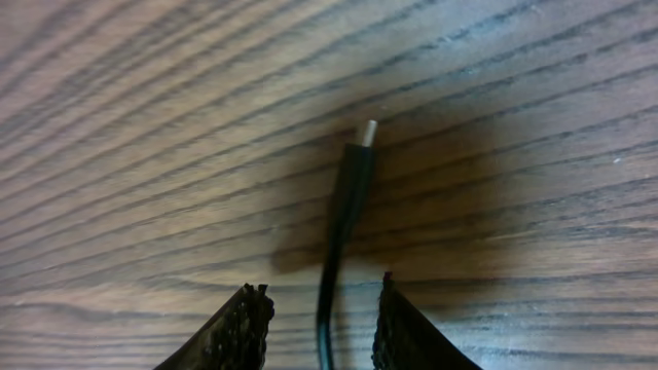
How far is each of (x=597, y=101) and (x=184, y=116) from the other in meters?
0.117

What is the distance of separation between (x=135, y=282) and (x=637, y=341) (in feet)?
0.533

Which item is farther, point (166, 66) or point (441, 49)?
point (166, 66)

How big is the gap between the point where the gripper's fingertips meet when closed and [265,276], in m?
0.028

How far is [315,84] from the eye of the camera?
0.098 meters

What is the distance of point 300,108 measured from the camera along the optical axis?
0.100m

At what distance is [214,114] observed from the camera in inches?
4.25

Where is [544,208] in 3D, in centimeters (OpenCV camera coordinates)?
(5.8, 0.7, 8.8)

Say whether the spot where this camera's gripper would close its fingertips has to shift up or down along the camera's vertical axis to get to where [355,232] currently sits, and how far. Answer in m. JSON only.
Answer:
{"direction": "up", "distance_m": 0.020}

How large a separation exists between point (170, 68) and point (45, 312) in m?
0.126

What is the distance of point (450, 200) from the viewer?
94 millimetres

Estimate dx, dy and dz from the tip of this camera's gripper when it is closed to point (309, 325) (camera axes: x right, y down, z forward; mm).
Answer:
(-5, 13, 18)

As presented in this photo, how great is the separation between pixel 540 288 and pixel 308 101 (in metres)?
0.084

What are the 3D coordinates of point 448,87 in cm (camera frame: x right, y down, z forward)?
(3.3, -2.5, 8.9)

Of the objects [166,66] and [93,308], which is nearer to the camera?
[166,66]

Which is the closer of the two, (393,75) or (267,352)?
(393,75)

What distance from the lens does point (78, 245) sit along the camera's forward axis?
0.134 meters

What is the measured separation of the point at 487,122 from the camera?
0.088m

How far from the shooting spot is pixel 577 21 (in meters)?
0.079

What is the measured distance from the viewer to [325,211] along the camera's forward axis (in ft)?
0.340

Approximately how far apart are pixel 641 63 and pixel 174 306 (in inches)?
6.26

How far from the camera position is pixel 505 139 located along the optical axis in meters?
0.087

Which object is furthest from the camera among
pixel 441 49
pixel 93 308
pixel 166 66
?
pixel 93 308

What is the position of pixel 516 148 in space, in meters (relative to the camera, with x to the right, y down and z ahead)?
(0.050, -0.009, 0.087)

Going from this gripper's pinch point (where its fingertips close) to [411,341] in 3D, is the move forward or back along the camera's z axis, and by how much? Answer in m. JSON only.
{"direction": "back", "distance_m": 0.030}

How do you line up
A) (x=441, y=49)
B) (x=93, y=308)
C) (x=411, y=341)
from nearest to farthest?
1. (x=411, y=341)
2. (x=441, y=49)
3. (x=93, y=308)
